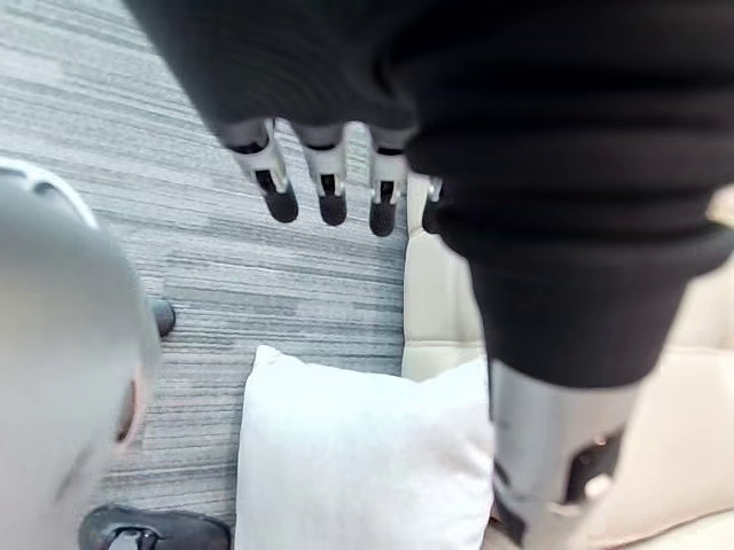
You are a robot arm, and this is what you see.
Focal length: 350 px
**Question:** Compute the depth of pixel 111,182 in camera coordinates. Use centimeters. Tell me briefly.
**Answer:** The distance between the lens and pixel 111,182 is 48.4 centimeters.

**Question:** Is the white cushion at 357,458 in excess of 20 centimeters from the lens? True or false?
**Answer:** True

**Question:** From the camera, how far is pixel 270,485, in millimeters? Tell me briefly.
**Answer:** Looking through the camera, pixel 270,485 is about 407 millimeters away.

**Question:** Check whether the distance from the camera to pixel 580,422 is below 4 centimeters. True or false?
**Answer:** False

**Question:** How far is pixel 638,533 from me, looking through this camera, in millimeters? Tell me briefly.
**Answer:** The estimated depth of pixel 638,533 from the camera is 296 millimeters.

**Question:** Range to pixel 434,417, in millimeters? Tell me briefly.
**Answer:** Pixel 434,417 appears at a camera distance of 309 millimeters.

